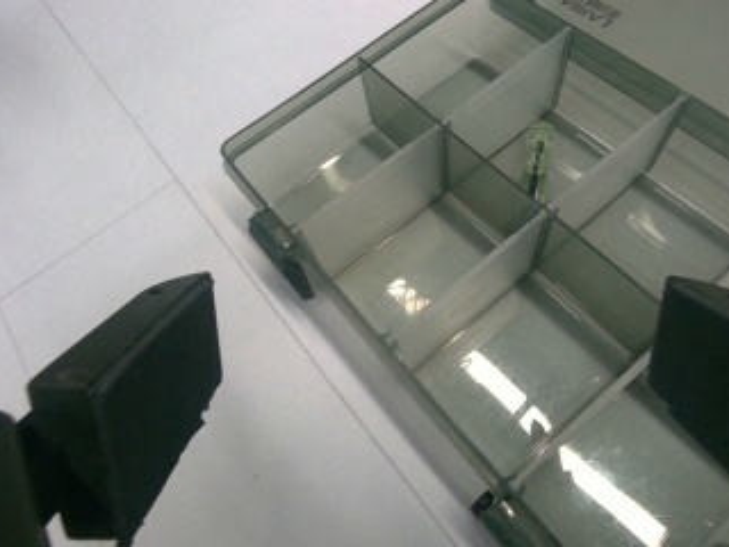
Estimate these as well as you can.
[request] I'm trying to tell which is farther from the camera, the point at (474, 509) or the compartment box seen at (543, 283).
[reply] The compartment box seen at (543, 283)
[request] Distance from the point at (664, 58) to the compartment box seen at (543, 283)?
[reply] 0.125 m
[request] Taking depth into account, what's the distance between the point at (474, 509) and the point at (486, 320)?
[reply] 0.067 m
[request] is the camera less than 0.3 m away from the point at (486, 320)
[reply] Yep
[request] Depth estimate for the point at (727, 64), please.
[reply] 0.206 m
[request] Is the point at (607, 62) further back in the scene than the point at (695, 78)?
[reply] Nope
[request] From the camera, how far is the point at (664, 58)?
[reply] 0.212 m
